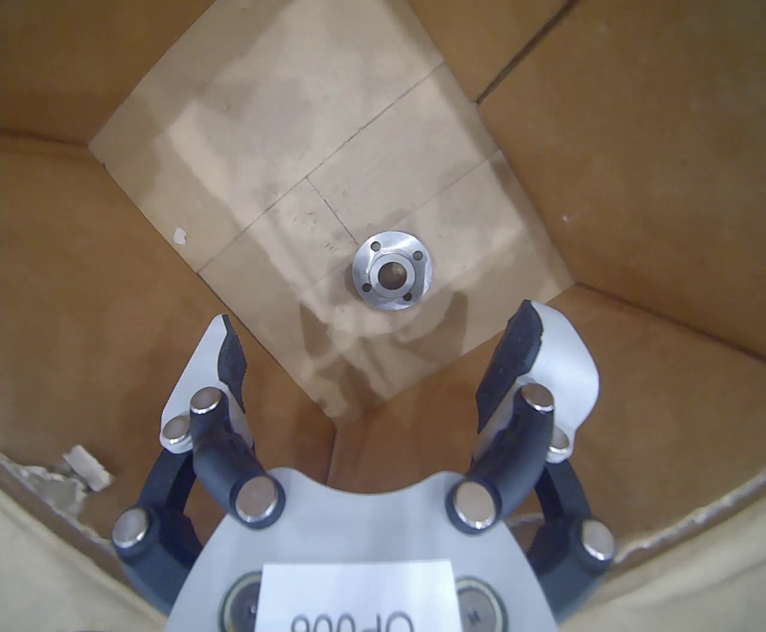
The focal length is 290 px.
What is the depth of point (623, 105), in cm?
8.6
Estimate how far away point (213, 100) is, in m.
0.176
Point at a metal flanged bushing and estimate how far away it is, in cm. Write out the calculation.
Position in the image: (392, 264)
Endpoints: (352, 270), (431, 270)
Size in the image = 431 − 352 = 79 px
Real size ≈ 5.5 cm
Depth = focal length × real size / size in the image = 290 × 5.5 / 79 = 20.2 cm
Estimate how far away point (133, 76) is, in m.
0.167
